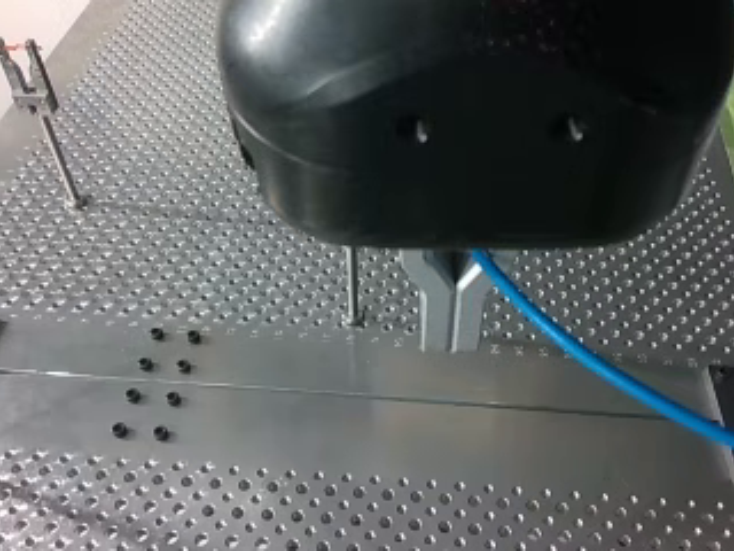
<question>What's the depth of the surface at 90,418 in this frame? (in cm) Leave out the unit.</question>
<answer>52.8</answer>
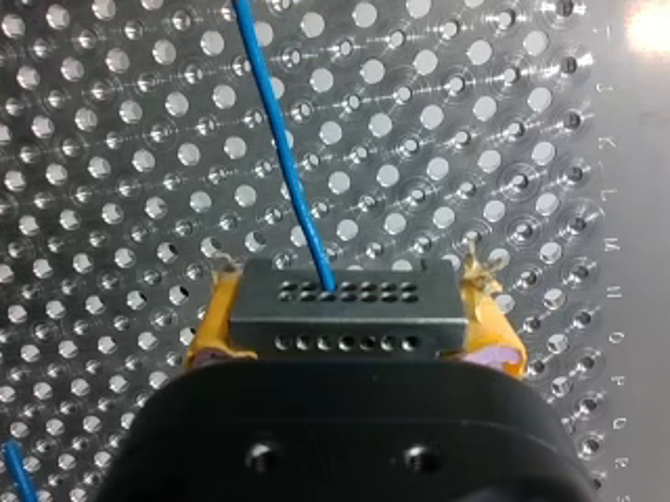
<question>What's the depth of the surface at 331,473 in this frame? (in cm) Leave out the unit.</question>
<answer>7.3</answer>
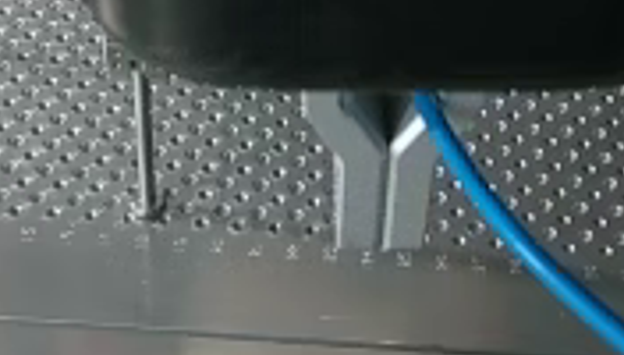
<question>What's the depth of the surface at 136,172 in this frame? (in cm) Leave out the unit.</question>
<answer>60.0</answer>
